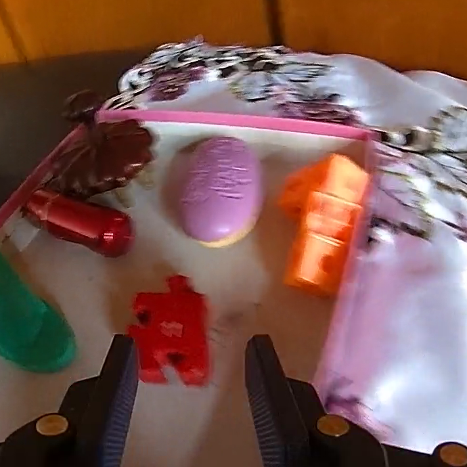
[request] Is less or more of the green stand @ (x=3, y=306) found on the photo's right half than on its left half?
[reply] Less
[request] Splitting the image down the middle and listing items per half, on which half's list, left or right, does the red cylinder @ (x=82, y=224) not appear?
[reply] Right
